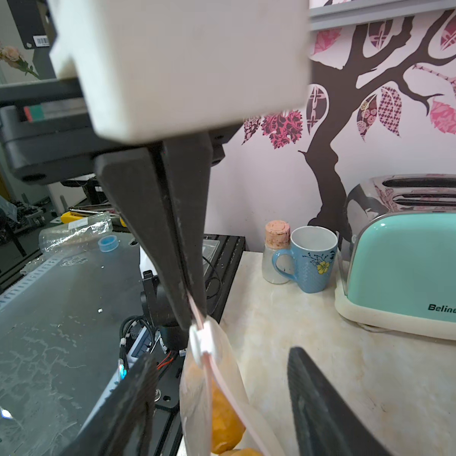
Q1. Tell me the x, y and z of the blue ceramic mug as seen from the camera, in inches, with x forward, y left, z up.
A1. (17.8, -6.0, -2.7)

